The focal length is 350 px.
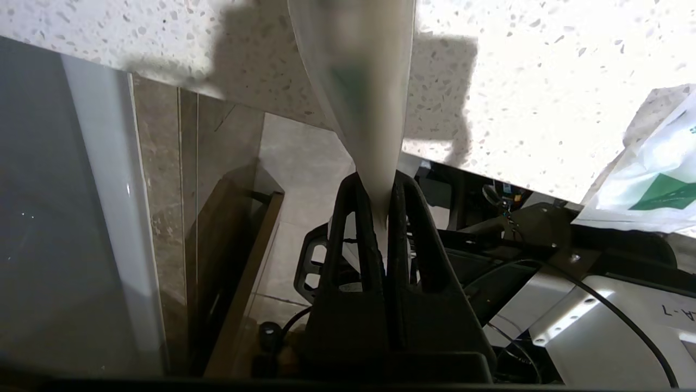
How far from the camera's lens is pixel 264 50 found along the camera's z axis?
172 millimetres

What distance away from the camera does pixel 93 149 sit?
50.4 centimetres

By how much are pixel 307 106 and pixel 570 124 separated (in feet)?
0.454

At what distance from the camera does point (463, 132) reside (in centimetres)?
19.3

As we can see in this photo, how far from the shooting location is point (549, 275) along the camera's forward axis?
1.197 ft

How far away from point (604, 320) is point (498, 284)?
122mm

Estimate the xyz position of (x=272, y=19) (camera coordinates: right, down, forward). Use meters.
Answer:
(-0.035, -0.083, 0.163)

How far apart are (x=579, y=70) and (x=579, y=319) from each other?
0.336m

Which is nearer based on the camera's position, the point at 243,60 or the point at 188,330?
the point at 243,60

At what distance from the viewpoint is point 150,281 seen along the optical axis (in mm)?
711

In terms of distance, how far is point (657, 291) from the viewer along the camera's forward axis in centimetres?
39.2

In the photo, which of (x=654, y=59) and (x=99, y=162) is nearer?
(x=654, y=59)

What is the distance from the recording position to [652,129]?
0.178 m

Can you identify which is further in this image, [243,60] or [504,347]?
[504,347]

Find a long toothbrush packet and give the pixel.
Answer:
[361,103]

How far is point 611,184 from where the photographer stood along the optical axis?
0.644 ft

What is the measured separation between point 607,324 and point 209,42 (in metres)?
0.449

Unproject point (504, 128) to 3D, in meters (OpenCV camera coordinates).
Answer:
(0.083, -0.038, 0.189)
